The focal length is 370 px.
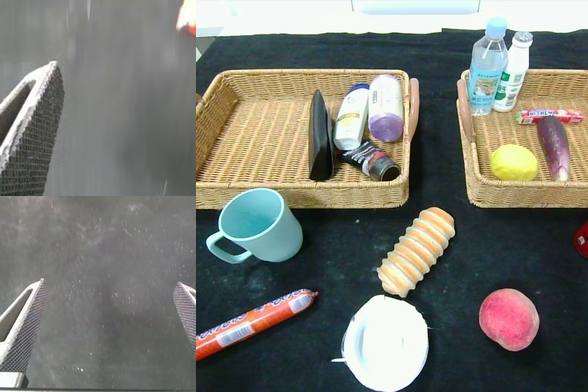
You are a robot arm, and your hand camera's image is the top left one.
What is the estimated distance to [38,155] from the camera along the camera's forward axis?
0.104 metres

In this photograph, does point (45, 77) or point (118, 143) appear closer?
point (45, 77)

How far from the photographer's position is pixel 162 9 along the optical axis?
0.245 m

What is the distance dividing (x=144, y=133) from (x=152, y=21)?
0.079 meters

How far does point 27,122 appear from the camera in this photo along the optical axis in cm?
9.6

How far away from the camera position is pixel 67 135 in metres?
0.221

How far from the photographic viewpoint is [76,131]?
0.218 meters

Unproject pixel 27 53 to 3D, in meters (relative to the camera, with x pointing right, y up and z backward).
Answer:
(-0.044, 0.030, -0.250)

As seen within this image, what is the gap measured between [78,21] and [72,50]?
0.023 m

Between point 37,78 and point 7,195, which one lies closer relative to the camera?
point 7,195

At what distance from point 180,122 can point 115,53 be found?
0.207 feet

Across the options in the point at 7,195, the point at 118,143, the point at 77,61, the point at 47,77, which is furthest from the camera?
the point at 77,61

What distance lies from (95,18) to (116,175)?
0.109 meters

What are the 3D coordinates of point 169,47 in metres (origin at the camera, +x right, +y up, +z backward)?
(0.046, 0.032, -0.228)

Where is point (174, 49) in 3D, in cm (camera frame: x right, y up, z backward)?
(4.9, 3.1, -22.7)

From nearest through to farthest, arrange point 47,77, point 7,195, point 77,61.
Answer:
point 7,195
point 47,77
point 77,61

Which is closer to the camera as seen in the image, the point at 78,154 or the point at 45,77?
the point at 45,77

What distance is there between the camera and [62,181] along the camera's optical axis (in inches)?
8.19

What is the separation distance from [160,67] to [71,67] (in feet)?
0.186

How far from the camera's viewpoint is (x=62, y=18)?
0.843 ft

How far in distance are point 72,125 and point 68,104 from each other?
0.016m

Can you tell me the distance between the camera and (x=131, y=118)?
8.41 inches

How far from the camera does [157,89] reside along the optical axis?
218 millimetres
